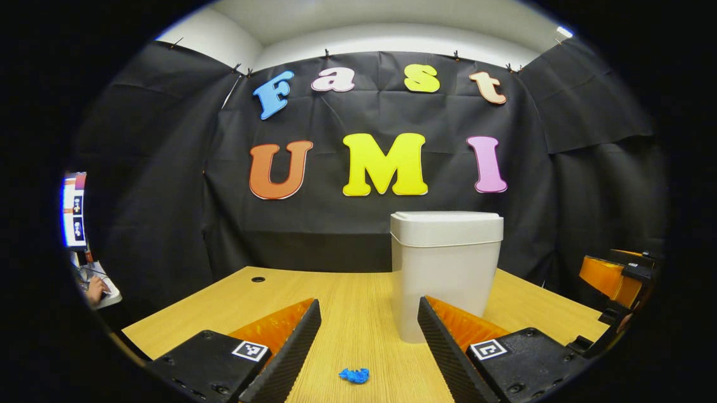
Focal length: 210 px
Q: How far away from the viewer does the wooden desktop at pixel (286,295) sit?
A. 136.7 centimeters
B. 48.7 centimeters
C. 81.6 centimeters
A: B
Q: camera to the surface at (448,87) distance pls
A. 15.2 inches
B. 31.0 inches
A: B
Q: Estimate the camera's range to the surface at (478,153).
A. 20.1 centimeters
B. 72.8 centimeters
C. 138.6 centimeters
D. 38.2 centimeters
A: B
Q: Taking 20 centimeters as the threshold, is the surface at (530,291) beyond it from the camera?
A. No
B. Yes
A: B
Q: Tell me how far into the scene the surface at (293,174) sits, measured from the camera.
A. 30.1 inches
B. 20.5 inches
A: A
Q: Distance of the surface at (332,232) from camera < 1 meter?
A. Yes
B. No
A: A
